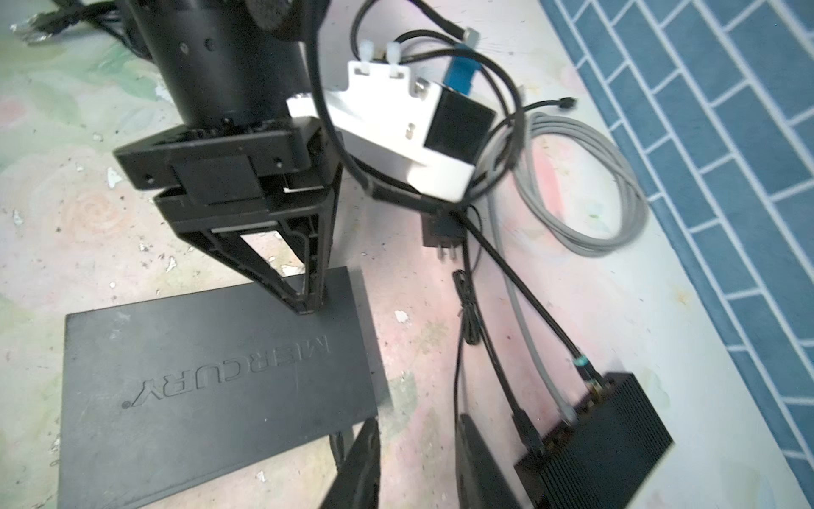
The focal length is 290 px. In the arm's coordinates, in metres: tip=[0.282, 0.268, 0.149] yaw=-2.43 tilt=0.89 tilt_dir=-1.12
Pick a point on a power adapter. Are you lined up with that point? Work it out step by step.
Power adapter: pixel (440, 229)
Where the gripper would land if it went straight down: (360, 409)
Gap right in the image ≈ 0.061 m
Gap up in the image ≈ 0.134 m
Image right, in the arm's axes = (cos(yaw), sin(yaw)) = (cos(-2.43), sin(-2.43)) = (-0.757, -0.653)
Image up, in the arm's axes = (-sin(yaw), cos(yaw)) = (0.653, -0.757)
Move = gap right · image right + gap up · image up = 0.061 · (-0.757, -0.653) + 0.134 · (0.653, -0.757) = (0.041, -0.141) m
Goal = tip + move = (0.282, 0.268) + (0.041, -0.141) = (0.323, 0.127) m
Distance to move = √(0.041² + (-0.141)²) = 0.147 m
Lined up (within 0.02 m)? 0.147 ≥ 0.02, so no
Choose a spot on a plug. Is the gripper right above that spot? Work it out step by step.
Plug: pixel (337, 442)
Where the gripper would land if it went straight down: (360, 409)
Gap right in the image ≈ -0.011 m
Gap up in the image ≈ -0.020 m
Image right, in the arm's axes = (cos(yaw), sin(yaw)) = (cos(-2.43), sin(-2.43)) = (-0.757, -0.653)
Image up, in the arm's axes = (-sin(yaw), cos(yaw)) = (0.653, -0.757)
Move = gap right · image right + gap up · image up = -0.011 · (-0.757, -0.653) + (-0.020) · (0.653, -0.757) = (-0.005, 0.022) m
Goal = tip + move = (0.282, 0.268) + (-0.005, 0.022) = (0.277, 0.290) m
Distance to move = √((-0.005)² + 0.022²) = 0.023 m
Lined up (within 0.02 m)? 0.023 ≥ 0.02, so no
